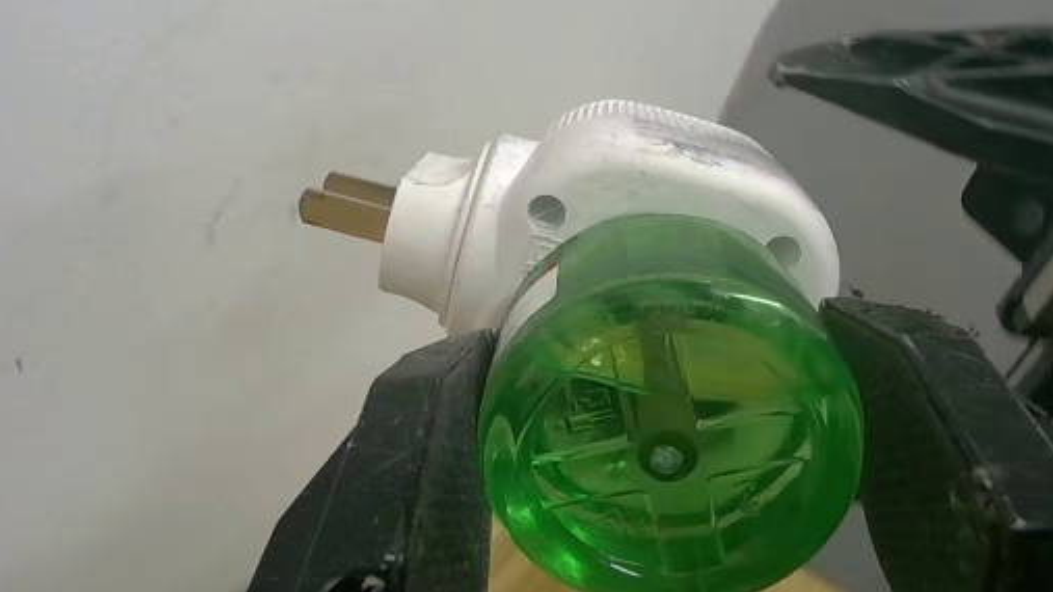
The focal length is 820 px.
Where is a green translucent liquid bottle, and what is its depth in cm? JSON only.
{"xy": [669, 424], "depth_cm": 8.8}
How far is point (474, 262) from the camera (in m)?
0.117
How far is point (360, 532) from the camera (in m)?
0.064
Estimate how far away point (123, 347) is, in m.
0.219
